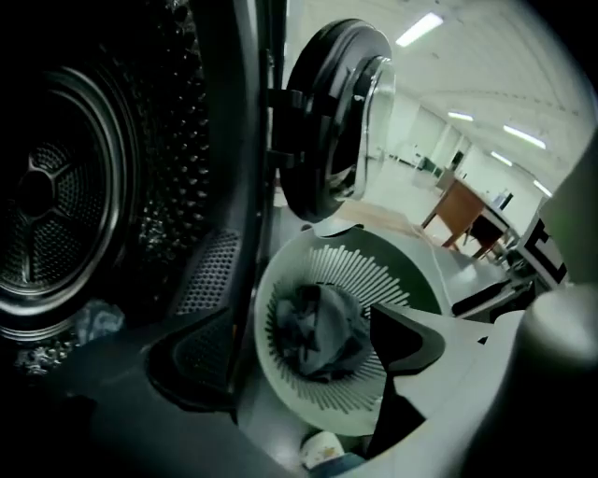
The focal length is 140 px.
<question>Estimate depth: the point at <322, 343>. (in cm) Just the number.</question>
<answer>25.6</answer>
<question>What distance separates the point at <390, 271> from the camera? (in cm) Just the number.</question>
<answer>29.8</answer>
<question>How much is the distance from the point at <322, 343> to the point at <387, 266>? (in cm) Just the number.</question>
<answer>22.5</answer>
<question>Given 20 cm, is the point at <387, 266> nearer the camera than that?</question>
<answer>no</answer>
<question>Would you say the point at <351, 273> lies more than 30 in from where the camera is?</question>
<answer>no</answer>
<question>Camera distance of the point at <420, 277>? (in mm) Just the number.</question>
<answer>234</answer>
